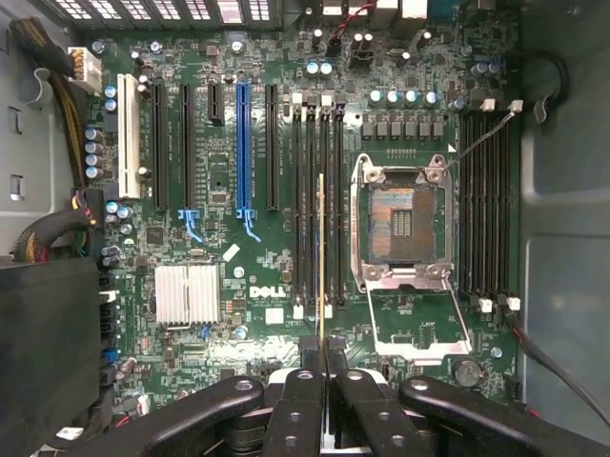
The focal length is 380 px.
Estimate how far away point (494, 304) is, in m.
0.281
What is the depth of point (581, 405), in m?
0.227
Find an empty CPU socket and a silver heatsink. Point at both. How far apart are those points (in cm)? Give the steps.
Empty CPU socket: pixel (400, 224), depth ≈ 27.9 cm
Silver heatsink: pixel (187, 292), depth ≈ 27.2 cm
Offset in the image plane ≈ 16.4 cm
Depth offset = 27.9 − 27.2 = 0.7 cm
Straight-line distance = √(offset in the image plane² + depth offset²) = √(16.4² + 0.7²) = 16.4 cm
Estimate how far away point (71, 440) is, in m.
0.225
